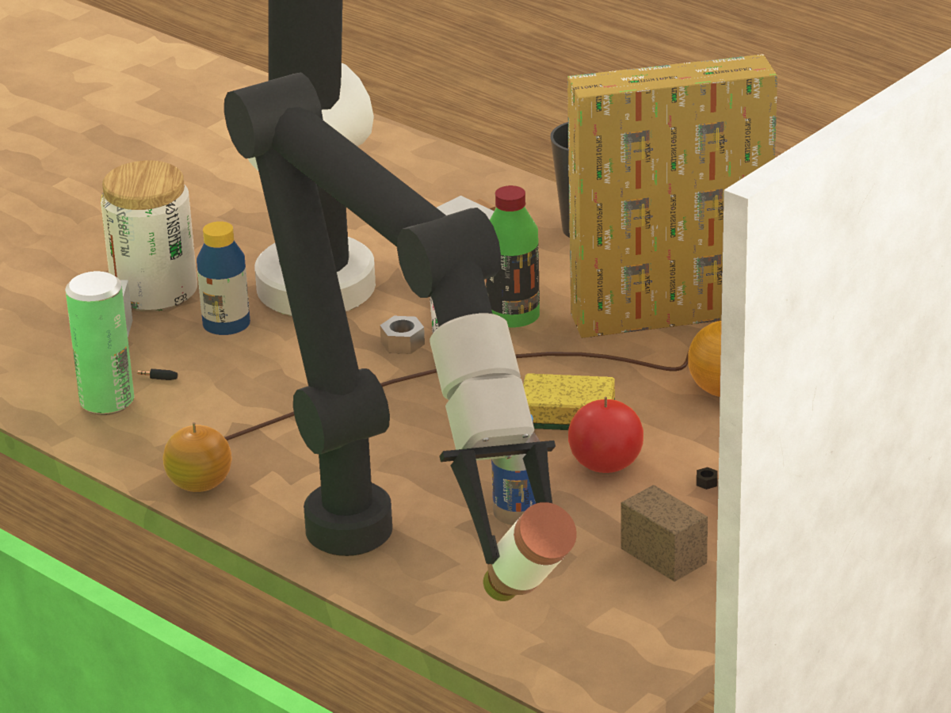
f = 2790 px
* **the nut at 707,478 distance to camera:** 2.5 meters
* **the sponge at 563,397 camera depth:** 2.6 meters
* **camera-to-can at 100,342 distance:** 2.6 meters
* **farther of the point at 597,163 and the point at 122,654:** the point at 597,163
